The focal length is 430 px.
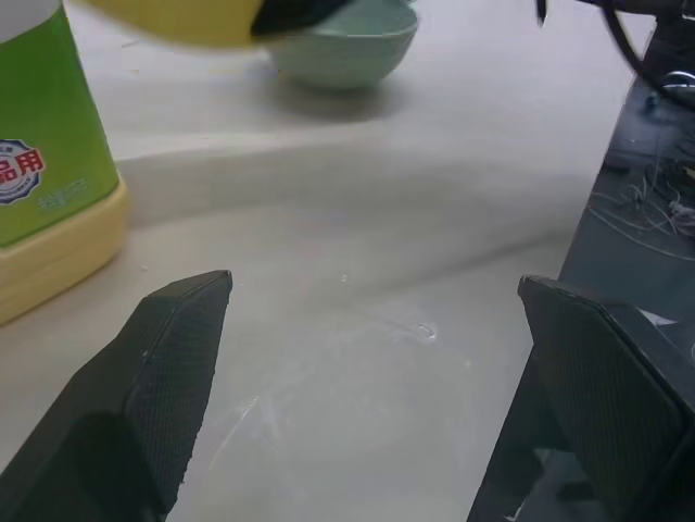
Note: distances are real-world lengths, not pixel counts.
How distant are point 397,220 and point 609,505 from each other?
18.3cm

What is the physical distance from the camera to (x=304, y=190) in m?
0.249

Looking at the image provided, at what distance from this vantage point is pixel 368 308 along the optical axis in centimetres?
19.6

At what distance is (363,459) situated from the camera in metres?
0.150

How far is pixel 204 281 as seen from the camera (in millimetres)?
89

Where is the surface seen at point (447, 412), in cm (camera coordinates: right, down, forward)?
(3.9, 5.8, 16.5)

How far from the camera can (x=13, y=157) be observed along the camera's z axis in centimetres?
14.0

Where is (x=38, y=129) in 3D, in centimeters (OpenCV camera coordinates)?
(-10.4, -4.5, 14.2)

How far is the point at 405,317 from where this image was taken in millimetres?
194

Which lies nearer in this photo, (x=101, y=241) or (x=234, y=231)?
(x=101, y=241)

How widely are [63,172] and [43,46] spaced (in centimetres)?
4.3

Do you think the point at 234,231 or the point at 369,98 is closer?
the point at 234,231

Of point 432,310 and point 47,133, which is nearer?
point 47,133

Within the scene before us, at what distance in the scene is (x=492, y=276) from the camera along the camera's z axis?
8.47 inches

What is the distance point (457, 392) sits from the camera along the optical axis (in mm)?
171

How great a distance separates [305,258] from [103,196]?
0.092m

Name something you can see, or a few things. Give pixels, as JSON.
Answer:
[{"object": "bowl", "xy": [349, 49]}]

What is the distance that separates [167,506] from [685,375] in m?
0.080
